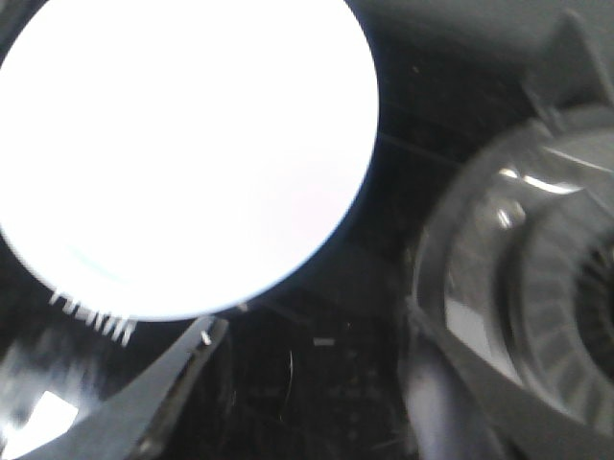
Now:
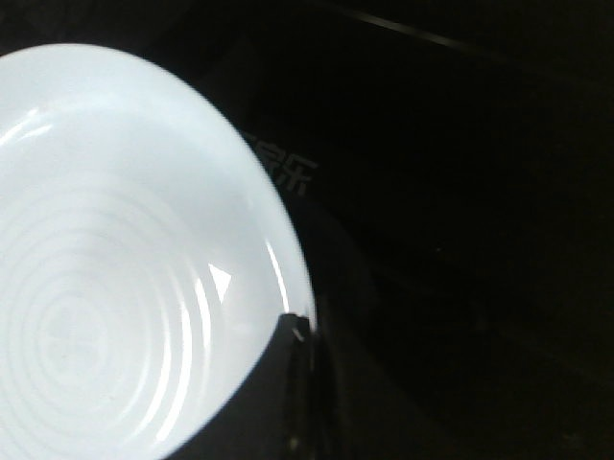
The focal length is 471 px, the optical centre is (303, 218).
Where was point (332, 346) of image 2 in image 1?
on the gripper
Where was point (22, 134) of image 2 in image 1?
out of view
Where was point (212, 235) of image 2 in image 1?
out of view
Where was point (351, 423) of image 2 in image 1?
on the gripper
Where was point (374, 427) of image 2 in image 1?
on the gripper
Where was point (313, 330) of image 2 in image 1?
on the gripper
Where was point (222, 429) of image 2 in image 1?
on the gripper
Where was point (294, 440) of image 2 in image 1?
on the gripper
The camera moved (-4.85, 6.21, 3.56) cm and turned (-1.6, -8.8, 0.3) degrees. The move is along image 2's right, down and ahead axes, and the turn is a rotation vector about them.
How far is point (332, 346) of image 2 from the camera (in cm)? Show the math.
Same point in image 1: it moves with the camera, so can't triangulate
Depth ≈ 9.3 cm
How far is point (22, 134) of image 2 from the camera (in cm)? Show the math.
Same point in image 1: out of view, so can't triangulate
Depth ≈ 13.1 cm
